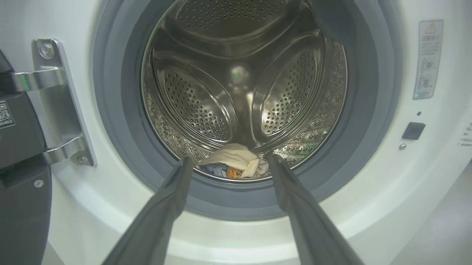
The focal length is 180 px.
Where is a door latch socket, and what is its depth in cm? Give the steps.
Position in the image: (413, 130)
Endpoints: (409, 139), (418, 122)
Size in the image = √((418 − 409)² + (139 − 122)²) = 19 px
Real size ≈ 2.2 cm
Distance from the camera = focal length × real size ÷ size in the image = 180 × 2.2 ÷ 19 = 20.8 cm
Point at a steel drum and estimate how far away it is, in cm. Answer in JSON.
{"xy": [207, 103], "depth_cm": 54.9}
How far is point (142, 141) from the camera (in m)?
0.23
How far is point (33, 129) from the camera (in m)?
0.16
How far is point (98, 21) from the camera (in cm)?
15.7
